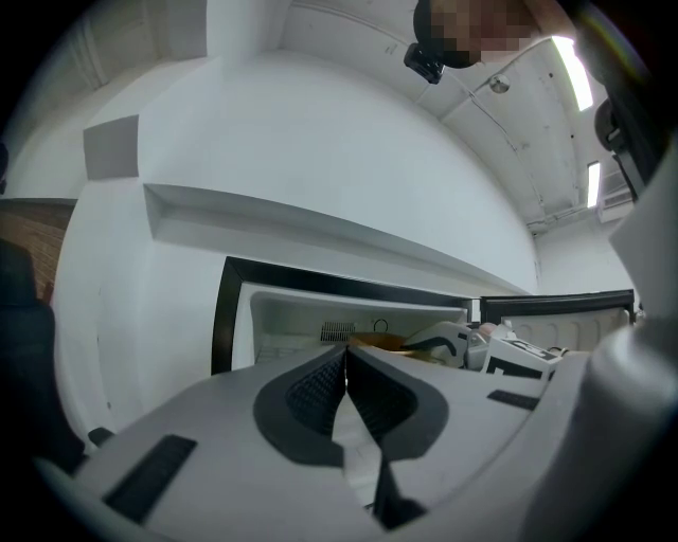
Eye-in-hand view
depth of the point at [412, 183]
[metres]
The depth is 0.709 m.
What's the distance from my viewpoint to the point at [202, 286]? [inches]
18.2 in or so.
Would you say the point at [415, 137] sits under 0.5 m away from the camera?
Nope.
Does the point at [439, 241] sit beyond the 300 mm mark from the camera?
Yep.
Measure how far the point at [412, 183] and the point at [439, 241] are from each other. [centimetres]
My estimate is 32.0 cm.
